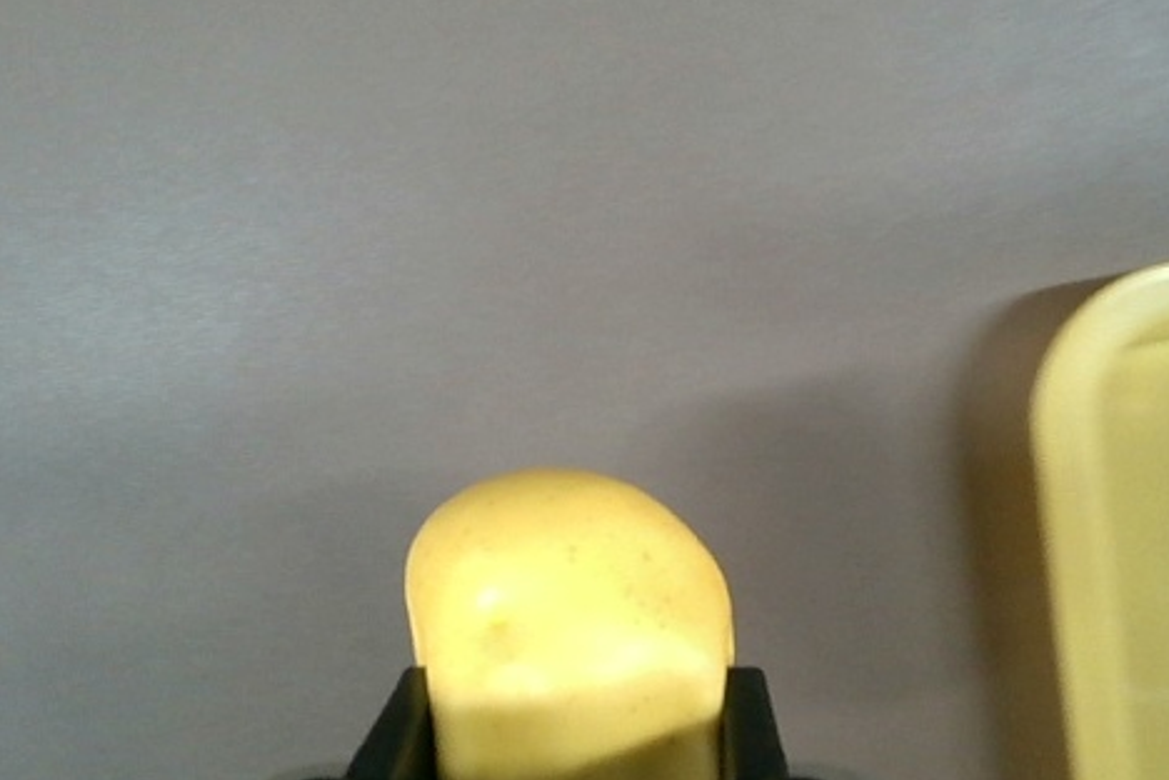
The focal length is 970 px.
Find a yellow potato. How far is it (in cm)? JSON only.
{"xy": [563, 611], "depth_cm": 14.0}
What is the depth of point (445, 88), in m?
0.251
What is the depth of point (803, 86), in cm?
24.9
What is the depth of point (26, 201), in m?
0.257
